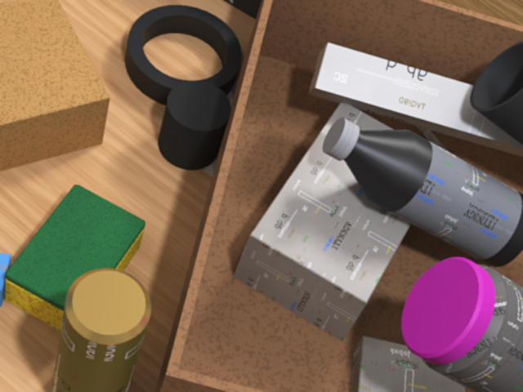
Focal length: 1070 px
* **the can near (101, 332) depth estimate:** 643 millimeters.
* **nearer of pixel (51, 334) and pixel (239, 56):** Pixel (51, 334).
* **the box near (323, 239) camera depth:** 801 millimeters.
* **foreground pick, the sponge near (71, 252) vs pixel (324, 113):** The sponge near (71, 252).
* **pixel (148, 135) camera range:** 904 millimeters.
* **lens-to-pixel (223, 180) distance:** 744 millimeters.
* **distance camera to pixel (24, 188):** 846 millimeters.
